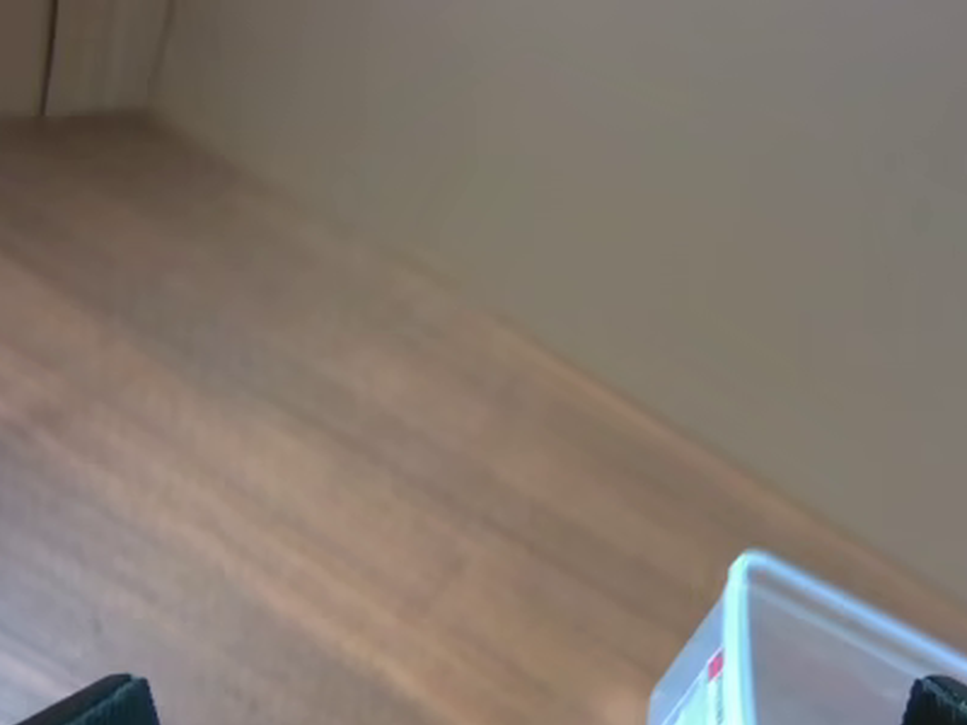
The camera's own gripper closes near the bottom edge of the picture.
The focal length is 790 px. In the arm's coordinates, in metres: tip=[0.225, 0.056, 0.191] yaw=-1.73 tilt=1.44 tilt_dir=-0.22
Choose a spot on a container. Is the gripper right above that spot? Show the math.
Container: pixel (784, 689)
Where the gripper would land: below the image
Gap right in the image: about 0.223 m
Gap up in the image: about 0.200 m
Image right, in the arm's axes = (cos(yaw), sin(yaw)) = (cos(-1.73), sin(-1.73)) = (-0.159, -0.987)
Image up, in the arm's axes = (-sin(yaw), cos(yaw)) = (0.987, -0.159)
Move = gap right * image right + gap up * image up = 0.223 * (-0.159, -0.987) + 0.200 * (0.987, -0.159) = (0.162, -0.252) m
New position = tip + move = (0.225, 0.056) + (0.162, -0.252) = (0.387, -0.196) m
Distance to move = sqrt(0.162^2 + (-0.252)^2) = 0.300 m
Lined up (within 0.02 m)? 0.300 >= 0.02, so no
